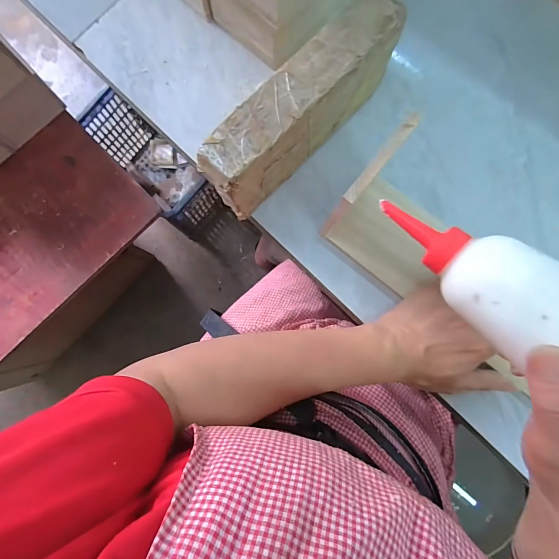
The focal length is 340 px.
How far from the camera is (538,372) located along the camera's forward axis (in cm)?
17.0

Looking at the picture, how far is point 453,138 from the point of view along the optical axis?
1.253 feet

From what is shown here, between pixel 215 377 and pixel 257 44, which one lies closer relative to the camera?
pixel 215 377

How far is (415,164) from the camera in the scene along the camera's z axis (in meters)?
0.378

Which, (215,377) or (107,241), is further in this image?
(107,241)

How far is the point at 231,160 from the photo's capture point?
26.7cm

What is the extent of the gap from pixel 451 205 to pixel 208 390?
31.1cm

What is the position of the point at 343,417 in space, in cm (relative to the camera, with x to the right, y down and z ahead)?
(6.0, 13.2, 32.2)

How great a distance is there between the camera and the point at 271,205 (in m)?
0.365

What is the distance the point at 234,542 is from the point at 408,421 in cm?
29.0

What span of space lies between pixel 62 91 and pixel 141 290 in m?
0.720

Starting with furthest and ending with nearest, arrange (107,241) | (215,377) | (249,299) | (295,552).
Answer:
1. (107,241)
2. (249,299)
3. (215,377)
4. (295,552)

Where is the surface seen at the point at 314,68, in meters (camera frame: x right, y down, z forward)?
(0.028, -0.172, 0.276)

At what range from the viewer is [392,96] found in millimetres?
383

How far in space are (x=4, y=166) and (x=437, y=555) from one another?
2.703ft

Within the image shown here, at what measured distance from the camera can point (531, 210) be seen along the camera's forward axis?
0.372 meters

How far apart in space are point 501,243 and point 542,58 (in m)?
0.347

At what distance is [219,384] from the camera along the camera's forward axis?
10.23 inches

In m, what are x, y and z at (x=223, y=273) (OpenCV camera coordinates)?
(-0.177, -0.019, 1.049)

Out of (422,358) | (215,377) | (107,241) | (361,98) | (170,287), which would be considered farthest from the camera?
(170,287)

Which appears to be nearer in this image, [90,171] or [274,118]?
[274,118]

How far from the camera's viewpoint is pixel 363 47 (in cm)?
27.6

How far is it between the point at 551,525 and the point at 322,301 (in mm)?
302
